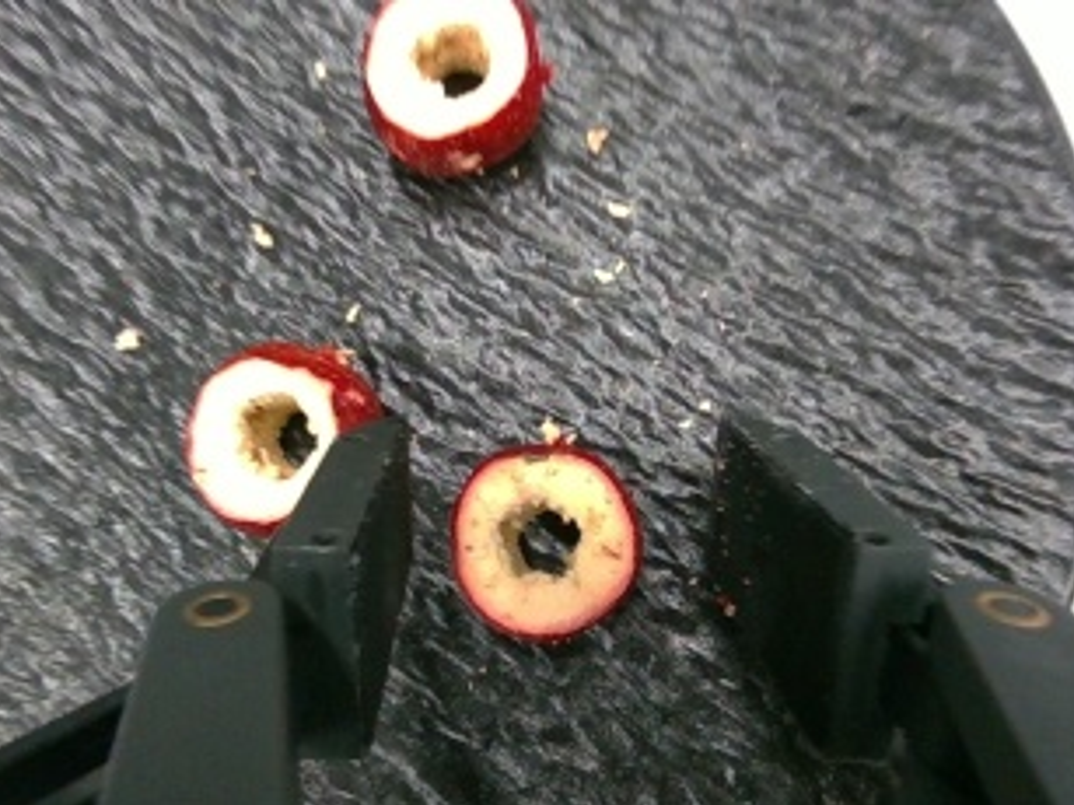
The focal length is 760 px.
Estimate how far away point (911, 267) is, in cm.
12.0
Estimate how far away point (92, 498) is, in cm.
13.3
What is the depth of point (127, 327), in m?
0.136
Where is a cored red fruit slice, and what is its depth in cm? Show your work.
Position in the image: (456, 75)
Edge pixels: (365, 89), (543, 89)
Apparent size = 543 - 365 = 178 px
Real size ≈ 2.8 cm
Distance from the camera = focal length × real size / apparent size = 760 × 2.8 / 178 = 12.0 cm
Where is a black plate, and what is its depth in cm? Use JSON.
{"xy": [855, 288], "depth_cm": 12.3}
